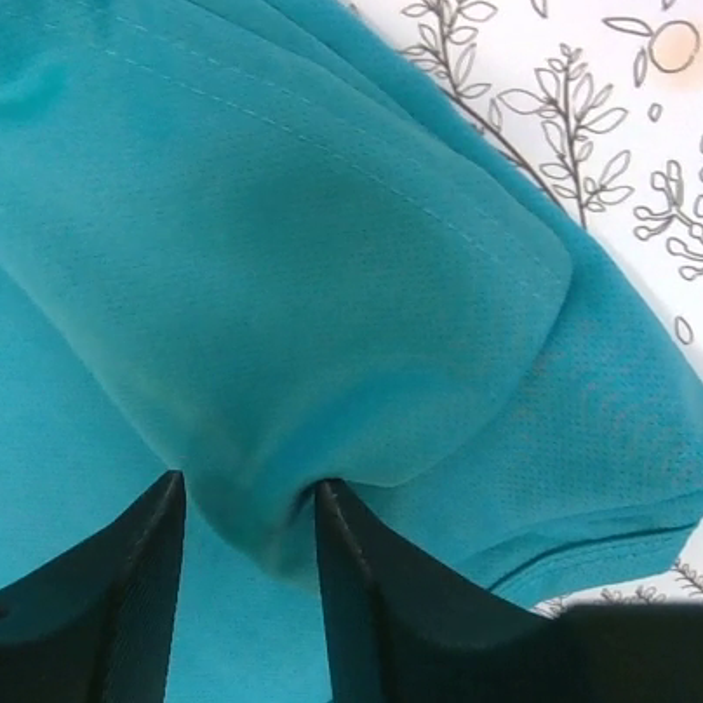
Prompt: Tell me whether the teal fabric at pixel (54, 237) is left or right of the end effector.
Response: left

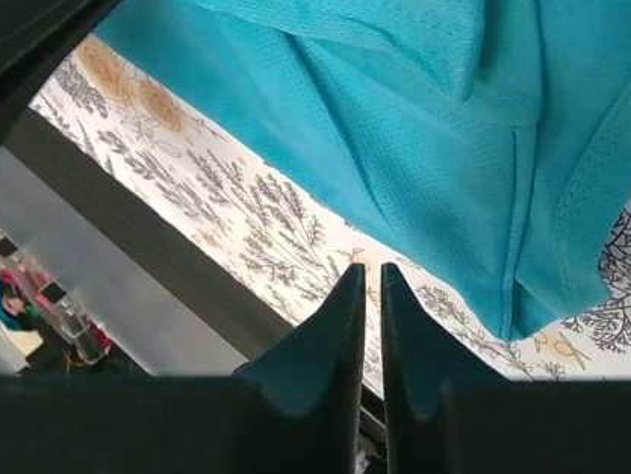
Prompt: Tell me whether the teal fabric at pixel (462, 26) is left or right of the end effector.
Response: right

